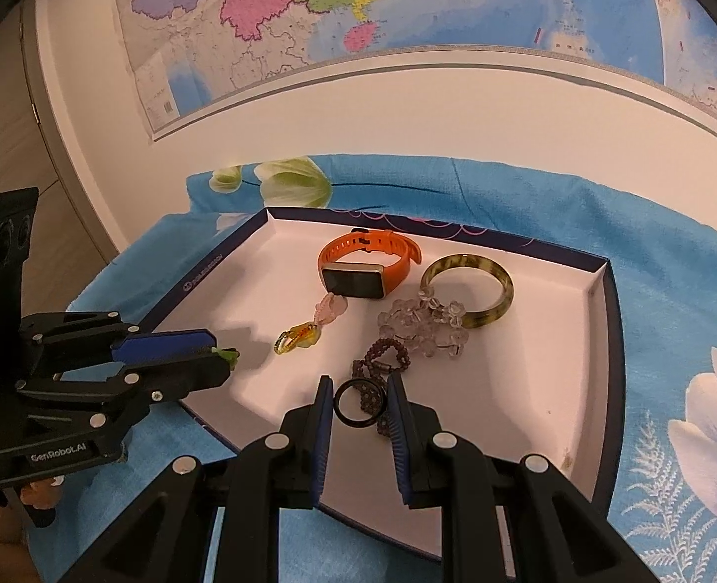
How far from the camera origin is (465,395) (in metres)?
0.141

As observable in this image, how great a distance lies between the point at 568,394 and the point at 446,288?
4.03 inches

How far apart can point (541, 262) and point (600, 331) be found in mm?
62

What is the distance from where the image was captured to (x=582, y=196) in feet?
0.656

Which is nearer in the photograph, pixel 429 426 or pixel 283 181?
pixel 429 426

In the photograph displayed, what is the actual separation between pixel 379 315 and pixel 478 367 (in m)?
0.069

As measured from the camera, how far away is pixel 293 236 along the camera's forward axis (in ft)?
0.930

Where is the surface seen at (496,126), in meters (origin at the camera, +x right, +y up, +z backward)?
(0.121, 0.147, -0.221)

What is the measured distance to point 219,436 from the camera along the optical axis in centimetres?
12.1

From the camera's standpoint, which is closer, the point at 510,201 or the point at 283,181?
the point at 510,201

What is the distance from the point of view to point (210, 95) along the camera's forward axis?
337 mm

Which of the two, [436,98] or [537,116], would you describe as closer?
[537,116]

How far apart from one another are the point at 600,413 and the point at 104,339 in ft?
0.848

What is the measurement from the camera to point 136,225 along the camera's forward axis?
2.722ft

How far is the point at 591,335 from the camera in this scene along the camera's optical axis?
0.474ft

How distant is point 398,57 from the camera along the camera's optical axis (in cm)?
21.7

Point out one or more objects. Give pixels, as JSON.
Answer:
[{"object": "dark bead bracelet", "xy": [381, 363]}, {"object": "black ring", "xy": [358, 403]}]

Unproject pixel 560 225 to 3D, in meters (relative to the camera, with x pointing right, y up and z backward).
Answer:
(0.175, 0.060, -0.219)
